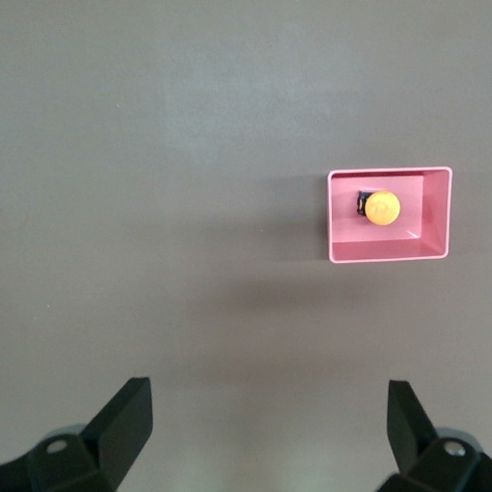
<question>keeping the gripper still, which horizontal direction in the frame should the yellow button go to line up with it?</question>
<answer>Left</answer>
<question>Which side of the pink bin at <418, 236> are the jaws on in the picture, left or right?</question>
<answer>Left</answer>
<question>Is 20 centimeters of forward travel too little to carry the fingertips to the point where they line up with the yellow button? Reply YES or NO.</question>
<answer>YES</answer>
